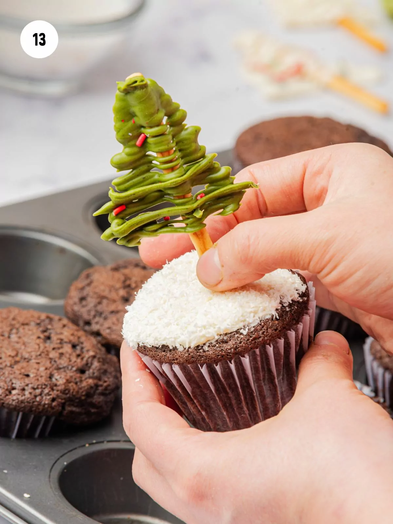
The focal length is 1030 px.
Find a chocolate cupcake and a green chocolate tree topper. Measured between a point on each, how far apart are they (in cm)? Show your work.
Chocolate cupcake: pixel (221, 343), depth ≈ 36.3 cm
Green chocolate tree topper: pixel (162, 170), depth ≈ 37.4 cm
Offset across the image ≈ 6.6 cm
Depth offset = 37.4 − 36.3 = 1.1 cm
Distance = √(offset across the image² + depth offset²) = √(6.6² + 1.1²) = 6.7 cm
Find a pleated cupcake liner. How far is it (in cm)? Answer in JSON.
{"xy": [239, 380], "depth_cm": 37.6}
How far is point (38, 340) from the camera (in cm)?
44.7
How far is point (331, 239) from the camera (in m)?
0.342
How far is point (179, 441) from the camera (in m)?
0.346
